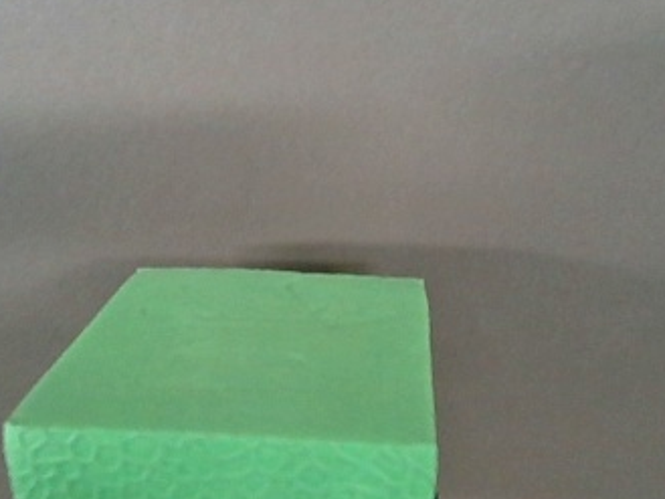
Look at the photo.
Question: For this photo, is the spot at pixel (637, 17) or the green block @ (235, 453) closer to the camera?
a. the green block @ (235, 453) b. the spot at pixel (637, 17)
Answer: a

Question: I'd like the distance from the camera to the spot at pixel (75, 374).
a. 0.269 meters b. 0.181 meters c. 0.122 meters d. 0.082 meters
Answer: c

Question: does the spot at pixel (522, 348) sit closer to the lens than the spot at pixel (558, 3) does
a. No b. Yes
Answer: a

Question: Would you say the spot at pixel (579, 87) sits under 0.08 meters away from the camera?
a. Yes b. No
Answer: b

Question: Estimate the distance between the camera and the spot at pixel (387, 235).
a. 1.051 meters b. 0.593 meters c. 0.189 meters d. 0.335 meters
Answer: c

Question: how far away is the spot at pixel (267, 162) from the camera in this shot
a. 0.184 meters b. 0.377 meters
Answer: a

